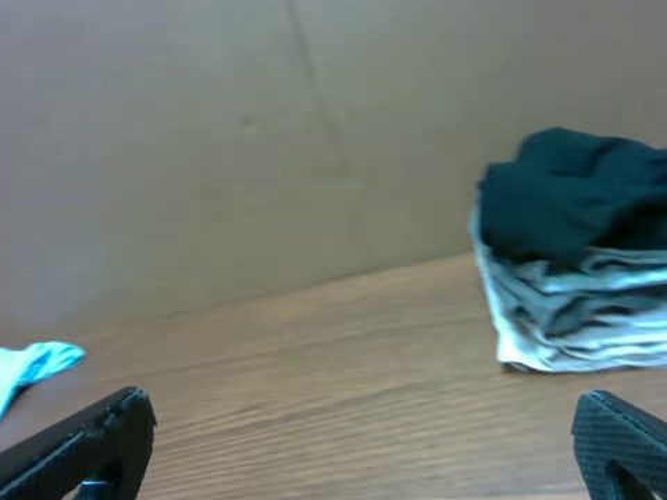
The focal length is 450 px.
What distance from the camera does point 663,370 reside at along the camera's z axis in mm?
328

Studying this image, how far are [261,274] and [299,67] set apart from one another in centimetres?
30.1

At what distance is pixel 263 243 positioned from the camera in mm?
667

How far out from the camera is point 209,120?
0.598m

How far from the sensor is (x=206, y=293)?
0.718m

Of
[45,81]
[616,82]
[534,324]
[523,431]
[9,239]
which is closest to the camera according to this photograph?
[523,431]

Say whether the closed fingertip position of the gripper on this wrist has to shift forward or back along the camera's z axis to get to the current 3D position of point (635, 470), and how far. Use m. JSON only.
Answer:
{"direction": "back", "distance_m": 0.023}

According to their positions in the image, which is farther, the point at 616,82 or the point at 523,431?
the point at 616,82

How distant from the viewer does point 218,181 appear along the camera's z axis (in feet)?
2.077

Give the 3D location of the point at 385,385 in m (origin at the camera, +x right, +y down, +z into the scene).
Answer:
(0.049, 0.126, 0.418)

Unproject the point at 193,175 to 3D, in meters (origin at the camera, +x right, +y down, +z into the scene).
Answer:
(-0.191, -0.103, 0.635)

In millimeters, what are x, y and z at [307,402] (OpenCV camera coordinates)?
(-24, 145, 433)

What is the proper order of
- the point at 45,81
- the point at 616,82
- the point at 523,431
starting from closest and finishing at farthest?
the point at 523,431 → the point at 616,82 → the point at 45,81

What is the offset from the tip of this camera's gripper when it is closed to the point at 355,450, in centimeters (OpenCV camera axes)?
(1.1, 12.5, 26.2)

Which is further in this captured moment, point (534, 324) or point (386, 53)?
point (386, 53)

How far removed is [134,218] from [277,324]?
271mm

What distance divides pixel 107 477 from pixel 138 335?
0.678 m

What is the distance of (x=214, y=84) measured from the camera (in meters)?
0.576

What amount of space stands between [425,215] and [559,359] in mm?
295

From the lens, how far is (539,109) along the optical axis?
53.7 cm

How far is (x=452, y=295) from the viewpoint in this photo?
0.530 m

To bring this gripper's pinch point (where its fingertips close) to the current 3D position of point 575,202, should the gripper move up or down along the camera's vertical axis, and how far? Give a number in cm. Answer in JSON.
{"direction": "up", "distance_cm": 7.2}

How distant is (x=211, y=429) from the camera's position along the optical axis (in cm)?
43.9

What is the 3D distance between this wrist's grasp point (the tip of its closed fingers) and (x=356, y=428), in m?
0.307

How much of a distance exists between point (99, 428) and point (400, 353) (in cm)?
39.9

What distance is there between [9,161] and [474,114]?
644 mm

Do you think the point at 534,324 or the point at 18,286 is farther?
the point at 18,286
